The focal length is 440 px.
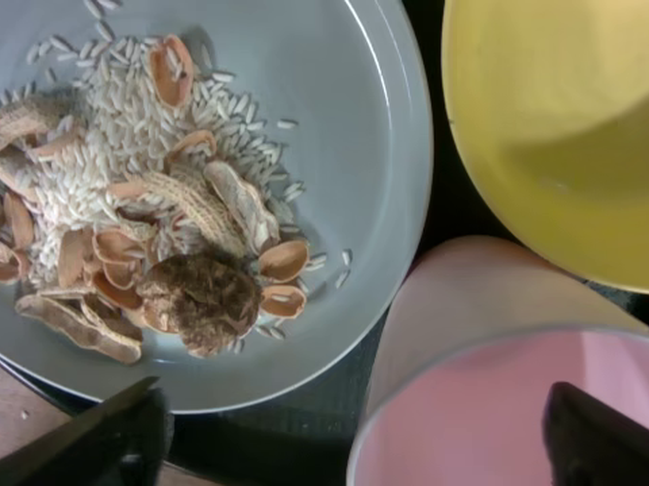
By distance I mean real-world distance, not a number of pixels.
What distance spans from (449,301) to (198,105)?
0.10m

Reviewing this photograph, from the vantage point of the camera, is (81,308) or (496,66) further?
(81,308)

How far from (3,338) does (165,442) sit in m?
0.11

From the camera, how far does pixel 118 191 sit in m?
0.15

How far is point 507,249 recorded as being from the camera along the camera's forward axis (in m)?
0.13

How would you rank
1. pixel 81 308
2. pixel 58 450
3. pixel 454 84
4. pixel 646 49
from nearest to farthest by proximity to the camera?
pixel 58 450 < pixel 454 84 < pixel 646 49 < pixel 81 308

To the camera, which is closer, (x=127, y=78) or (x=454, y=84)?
(x=454, y=84)

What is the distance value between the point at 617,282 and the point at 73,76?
0.567ft

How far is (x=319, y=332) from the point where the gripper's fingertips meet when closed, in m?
0.07

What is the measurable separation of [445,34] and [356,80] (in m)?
0.04

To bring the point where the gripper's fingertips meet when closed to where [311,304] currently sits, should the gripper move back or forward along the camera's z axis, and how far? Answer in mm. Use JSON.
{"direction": "forward", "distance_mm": 71}

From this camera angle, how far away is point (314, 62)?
0.14 m

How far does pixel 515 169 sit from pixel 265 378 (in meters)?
0.12

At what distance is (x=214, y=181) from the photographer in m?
0.15

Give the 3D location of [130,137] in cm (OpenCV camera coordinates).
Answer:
(-6.2, -3.4, 14.5)

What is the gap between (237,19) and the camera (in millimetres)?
136

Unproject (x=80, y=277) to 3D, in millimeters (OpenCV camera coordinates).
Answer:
(-88, 13, 165)

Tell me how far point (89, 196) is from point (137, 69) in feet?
0.15

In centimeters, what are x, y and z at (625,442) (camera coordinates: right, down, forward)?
(4.7, 3.1, 6.5)

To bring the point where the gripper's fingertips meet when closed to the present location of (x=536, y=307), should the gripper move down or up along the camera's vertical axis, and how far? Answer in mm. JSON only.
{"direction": "up", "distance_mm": 22}

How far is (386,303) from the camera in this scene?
146mm

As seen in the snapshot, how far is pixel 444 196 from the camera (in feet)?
0.49

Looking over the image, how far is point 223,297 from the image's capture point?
144mm

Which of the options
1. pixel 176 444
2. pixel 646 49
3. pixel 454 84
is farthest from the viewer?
pixel 176 444

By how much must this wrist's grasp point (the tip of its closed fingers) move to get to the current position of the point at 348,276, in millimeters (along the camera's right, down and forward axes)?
(2, -23, 65)

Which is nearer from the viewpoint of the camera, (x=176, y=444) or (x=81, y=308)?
(x=81, y=308)

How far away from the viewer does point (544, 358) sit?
0.501 feet
